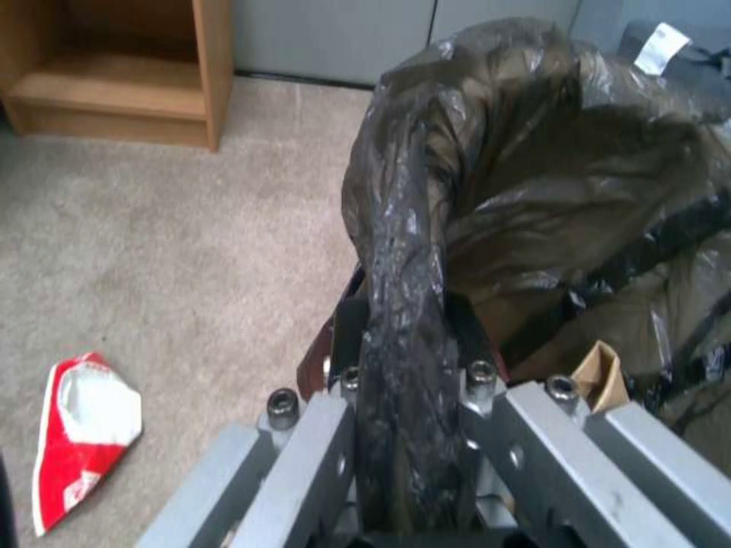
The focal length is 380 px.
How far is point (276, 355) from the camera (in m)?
0.62
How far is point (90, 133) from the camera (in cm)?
85.3
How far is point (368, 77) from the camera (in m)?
1.21
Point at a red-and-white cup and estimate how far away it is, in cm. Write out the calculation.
Location: (83, 438)
Endpoints: (39, 440), (125, 452)
Apparent size = √((125 - 39)² + (452 - 440)²) = 87 px
Real size ≈ 11.0 cm
Depth = focal length · real size / apparent size = 380 · 11.0 / 87 = 48.0 cm
